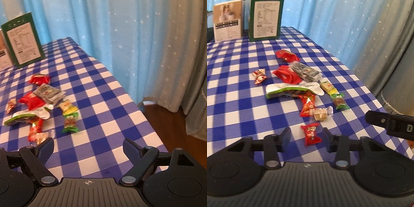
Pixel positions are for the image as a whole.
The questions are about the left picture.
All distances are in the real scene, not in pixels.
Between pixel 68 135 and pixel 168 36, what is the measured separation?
958mm

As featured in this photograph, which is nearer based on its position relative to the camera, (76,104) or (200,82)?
(76,104)

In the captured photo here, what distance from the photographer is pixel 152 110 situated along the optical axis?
49.71 inches

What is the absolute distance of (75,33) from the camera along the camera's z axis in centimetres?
73.1

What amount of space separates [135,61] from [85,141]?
0.777 meters

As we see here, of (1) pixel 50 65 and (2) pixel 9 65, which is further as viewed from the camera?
(2) pixel 9 65

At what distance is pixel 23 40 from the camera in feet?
1.358

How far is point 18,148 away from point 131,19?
0.810 m

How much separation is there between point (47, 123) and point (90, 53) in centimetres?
70.8

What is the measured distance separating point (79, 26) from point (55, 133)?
2.344 ft

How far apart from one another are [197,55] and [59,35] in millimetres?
967

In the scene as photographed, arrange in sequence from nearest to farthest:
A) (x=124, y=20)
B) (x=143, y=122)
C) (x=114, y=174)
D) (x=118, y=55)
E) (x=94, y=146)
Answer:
1. (x=114, y=174)
2. (x=94, y=146)
3. (x=143, y=122)
4. (x=124, y=20)
5. (x=118, y=55)

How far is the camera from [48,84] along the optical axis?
0.368 m

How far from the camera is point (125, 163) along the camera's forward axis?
19.5cm

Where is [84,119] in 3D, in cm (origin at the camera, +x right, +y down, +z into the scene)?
(-3.6, 3.0, 26.5)

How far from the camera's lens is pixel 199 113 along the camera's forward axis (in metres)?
0.920

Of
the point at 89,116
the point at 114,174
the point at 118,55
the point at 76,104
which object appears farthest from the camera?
the point at 118,55

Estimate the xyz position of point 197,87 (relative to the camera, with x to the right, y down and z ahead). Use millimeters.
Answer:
(777, -134, 938)

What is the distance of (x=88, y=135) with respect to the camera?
0.237m

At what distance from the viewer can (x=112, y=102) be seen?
29.3 centimetres

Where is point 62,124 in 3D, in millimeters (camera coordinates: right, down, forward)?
(-79, 41, 259)

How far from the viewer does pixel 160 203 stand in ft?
0.132

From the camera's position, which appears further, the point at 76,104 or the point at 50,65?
the point at 50,65
